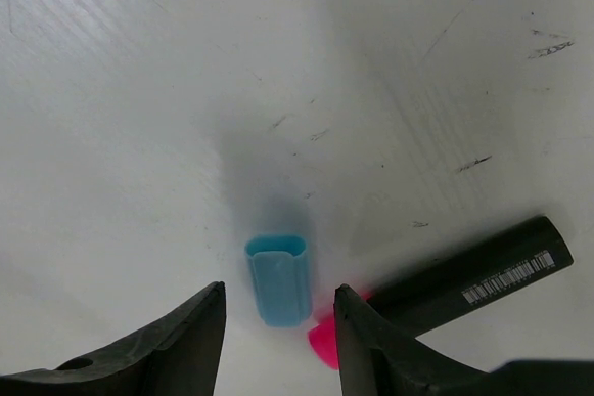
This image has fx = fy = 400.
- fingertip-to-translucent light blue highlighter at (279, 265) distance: 0.5 inches
